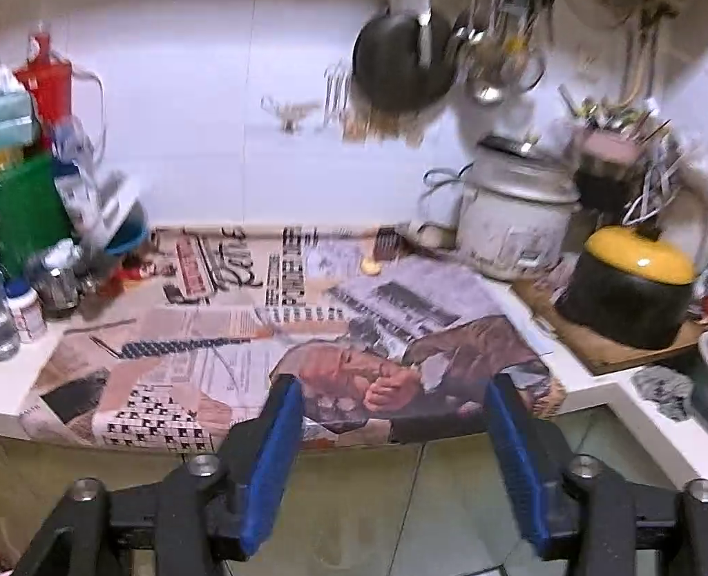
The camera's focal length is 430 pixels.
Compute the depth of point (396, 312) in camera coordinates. 74.0 centimeters
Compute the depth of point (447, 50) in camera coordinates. 76.5 centimeters
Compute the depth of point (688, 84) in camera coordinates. 82.8 centimeters
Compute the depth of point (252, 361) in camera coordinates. 58.5 centimeters
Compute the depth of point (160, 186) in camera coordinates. 87.0 centimeters
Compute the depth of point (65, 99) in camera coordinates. 69.6 centimeters
